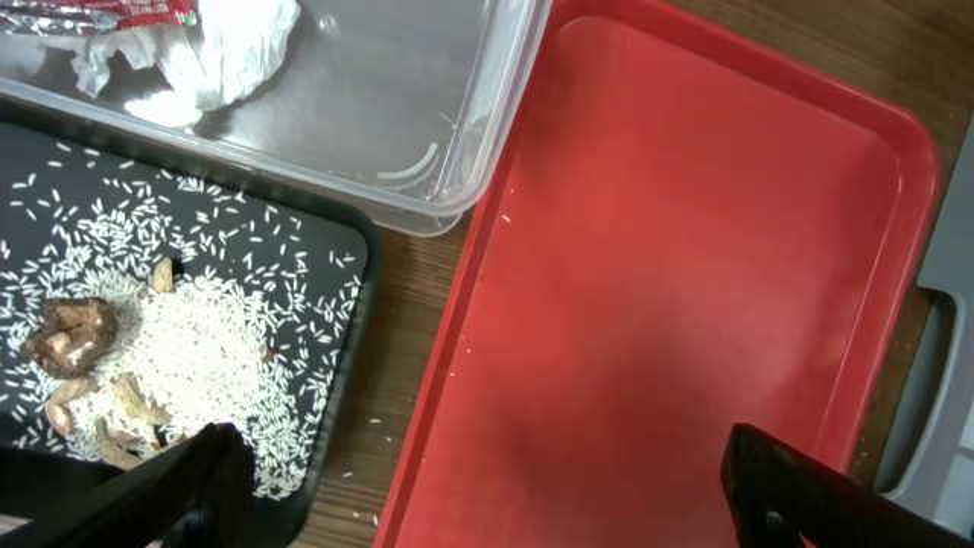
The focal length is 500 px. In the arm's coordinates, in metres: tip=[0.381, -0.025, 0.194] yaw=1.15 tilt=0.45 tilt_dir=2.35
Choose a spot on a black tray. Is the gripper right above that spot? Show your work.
Black tray: pixel (41, 478)
Spot straight below the gripper: (430, 317)
Error right in the picture ≈ -0.203 m
Error up in the picture ≈ -0.081 m
Picture right, in the arm's axes = (cos(yaw), sin(yaw)) = (cos(1.15), sin(1.15)) = (0.408, 0.913)
Picture up, in the arm's axes = (-sin(yaw), cos(yaw)) = (-0.913, 0.408)
Move = error right × picture right + error up × picture up = -0.203 × (0.408, 0.913) + (-0.081) × (-0.913, 0.408) = (-0.009, -0.218) m
Target = tip + move = (0.381, -0.025) + (-0.009, -0.218) = (0.372, -0.243) m
Distance to move = √((-0.009)² + (-0.218)²) = 0.218 m
Lined up (within 0.02 m)? 0.218 ≥ 0.02, so no
